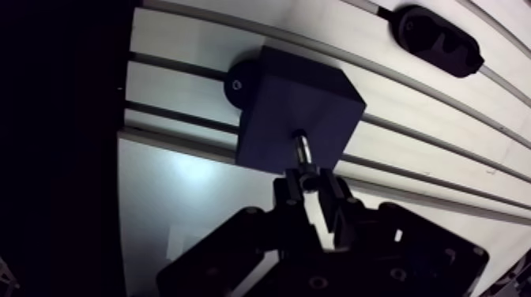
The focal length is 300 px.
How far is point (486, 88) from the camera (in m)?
0.257
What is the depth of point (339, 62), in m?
0.252
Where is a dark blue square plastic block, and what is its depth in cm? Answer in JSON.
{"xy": [292, 107], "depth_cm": 19.9}
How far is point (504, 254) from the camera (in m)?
0.437
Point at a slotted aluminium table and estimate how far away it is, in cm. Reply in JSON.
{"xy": [178, 87], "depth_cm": 26.6}
